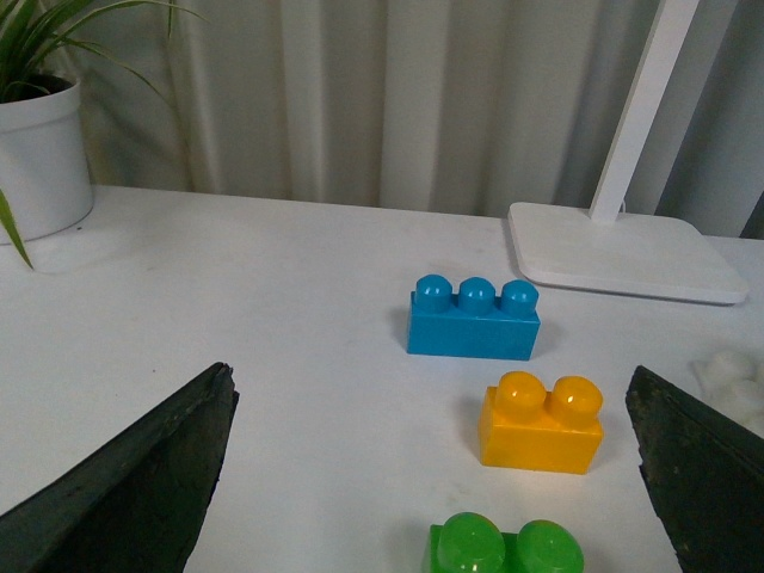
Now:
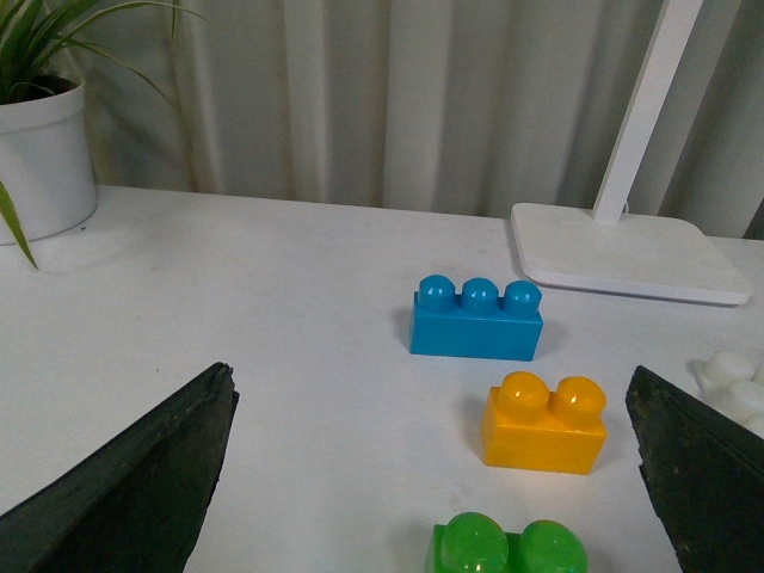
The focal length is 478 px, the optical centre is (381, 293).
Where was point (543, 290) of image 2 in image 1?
[540, 290]
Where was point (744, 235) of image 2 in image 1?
[740, 235]
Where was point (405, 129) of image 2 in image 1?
[402, 128]
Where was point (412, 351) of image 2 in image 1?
[409, 351]
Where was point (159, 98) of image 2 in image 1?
[155, 97]
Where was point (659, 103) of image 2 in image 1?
[656, 102]
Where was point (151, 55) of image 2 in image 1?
[147, 54]
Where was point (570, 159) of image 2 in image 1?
[567, 158]
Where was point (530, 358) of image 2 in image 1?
[527, 358]
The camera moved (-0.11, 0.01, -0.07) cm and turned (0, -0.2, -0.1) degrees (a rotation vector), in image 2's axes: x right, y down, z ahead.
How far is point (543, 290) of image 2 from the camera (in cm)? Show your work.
Match in image 1: (540, 290)
Lens distortion: small
With the camera's turn undone = (540, 290) rotated by (0, 0.2, 0.1) degrees = (542, 290)
Shift in x = 542 - 543 = -1 px, too small to triangulate
Depth ~ 45.6 cm
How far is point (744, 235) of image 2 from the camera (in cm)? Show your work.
Match in image 1: (740, 235)
Lens distortion: small
With the camera's turn undone = (740, 235) rotated by (0, 0.2, 0.1) degrees = (743, 235)
Shift in x = 743 - 744 = -1 px, too small to triangulate
Depth ~ 61.1 cm
